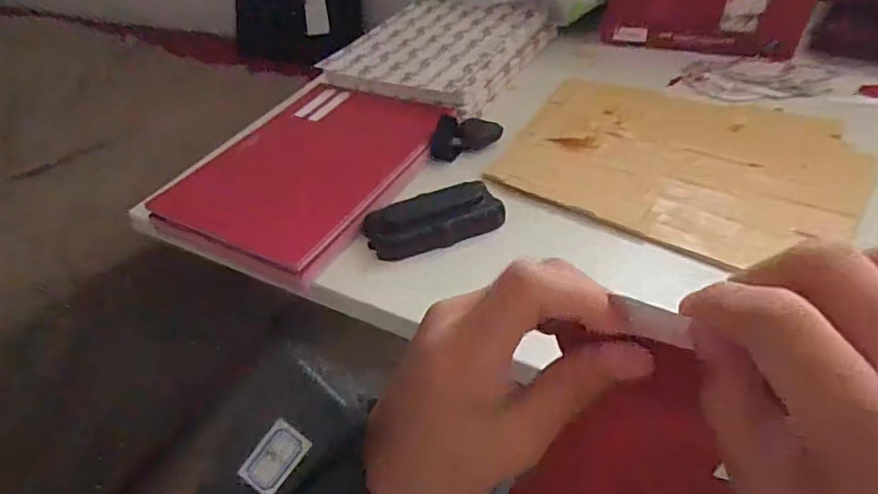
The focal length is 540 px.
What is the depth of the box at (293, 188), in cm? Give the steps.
Endpoints: (143, 205), (444, 109)
Actual size: about 29.3 cm
Size in the image = sqrt((444 - 143)^2 + (205 - 109)^2) = 316 px
Depth = focal length * actual size / size in the image = 540 * 29.3 / 316 = 50.1 cm
